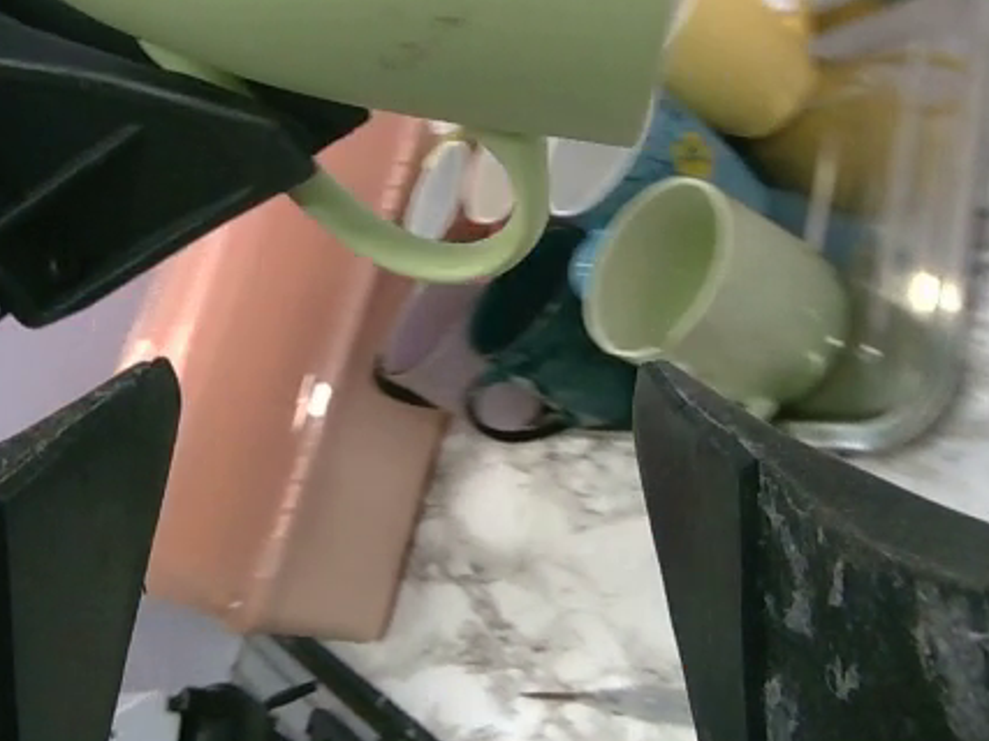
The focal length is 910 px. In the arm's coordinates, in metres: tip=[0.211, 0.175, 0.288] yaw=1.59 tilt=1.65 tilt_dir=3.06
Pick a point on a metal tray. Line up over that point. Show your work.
Metal tray: pixel (916, 38)
Going straight down, the gripper lands: right of the image
Error right in the image ≈ 0.055 m (as if seen from straight overhead; perspective puts the point's pixel left of the landing spot)
Error up in the image ≈ 0.311 m
Image right, in the arm's axes = (cos(yaw), sin(yaw)) = (cos(1.59), sin(1.59)) = (-0.019, 1.000)
Image up, in the arm's axes = (-sin(yaw), cos(yaw)) = (-1.000, -0.019)
Move = error right × image right + error up × image up = 0.055 × (-0.019, 1.000) + 0.311 × (-1.000, -0.019) = (-0.312, 0.049) m
Target = tip + move = (0.211, 0.175) + (-0.312, 0.049) = (-0.101, 0.224) m
Length of the move = √((-0.312)² + 0.049²) = 0.316 m
Already lined up (within 0.02 m)? 0.316 ≥ 0.02, so no
